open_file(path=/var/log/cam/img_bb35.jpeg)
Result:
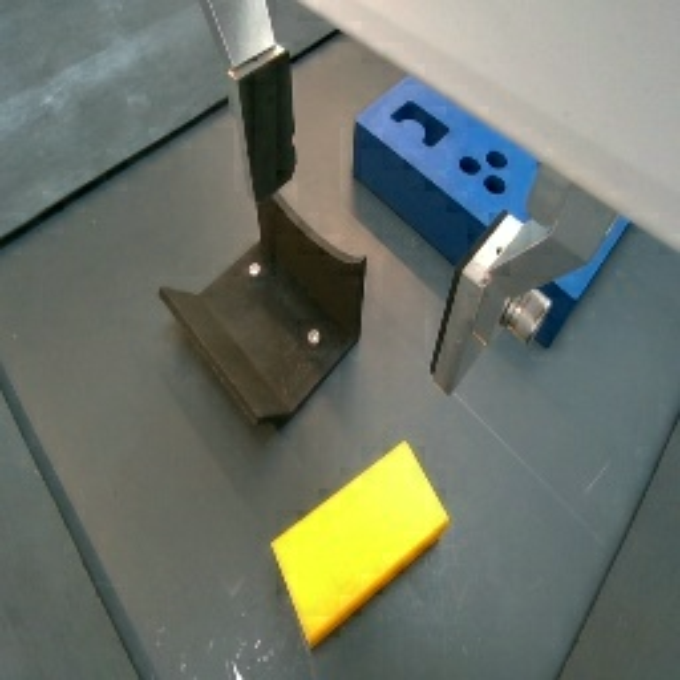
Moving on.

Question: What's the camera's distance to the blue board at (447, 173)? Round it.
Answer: 0.36 m

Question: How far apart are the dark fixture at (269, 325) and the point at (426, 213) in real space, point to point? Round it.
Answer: 0.16 m

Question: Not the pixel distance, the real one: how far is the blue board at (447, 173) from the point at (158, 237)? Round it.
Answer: 0.27 m

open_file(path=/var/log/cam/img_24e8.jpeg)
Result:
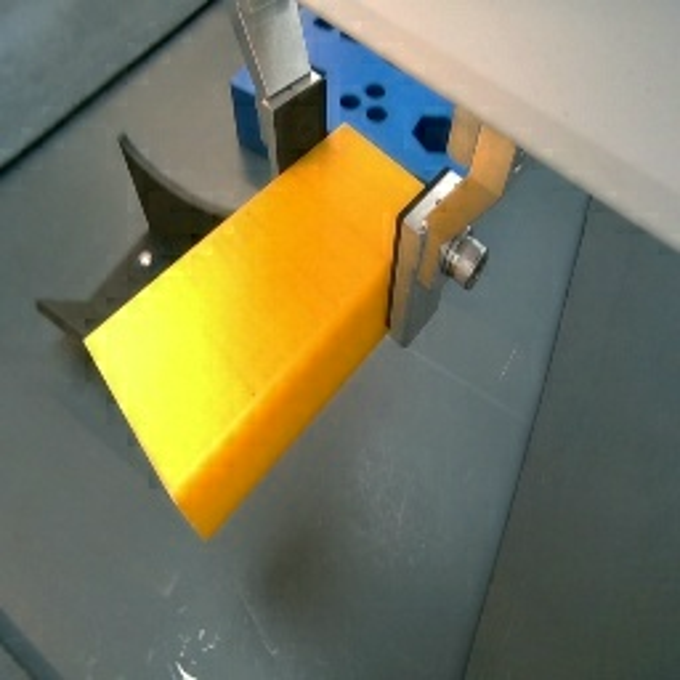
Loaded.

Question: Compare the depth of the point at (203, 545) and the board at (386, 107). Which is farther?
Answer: the board at (386, 107)

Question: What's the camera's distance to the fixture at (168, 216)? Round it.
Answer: 0.33 m

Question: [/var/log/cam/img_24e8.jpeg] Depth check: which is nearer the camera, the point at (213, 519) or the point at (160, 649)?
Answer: the point at (213, 519)

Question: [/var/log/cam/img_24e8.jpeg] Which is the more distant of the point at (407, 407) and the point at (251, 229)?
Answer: the point at (407, 407)

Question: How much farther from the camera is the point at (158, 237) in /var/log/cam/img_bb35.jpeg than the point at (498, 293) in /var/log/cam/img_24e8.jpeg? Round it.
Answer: 0.05 m

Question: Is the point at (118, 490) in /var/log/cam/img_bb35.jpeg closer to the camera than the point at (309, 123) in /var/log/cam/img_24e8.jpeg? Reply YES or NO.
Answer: NO

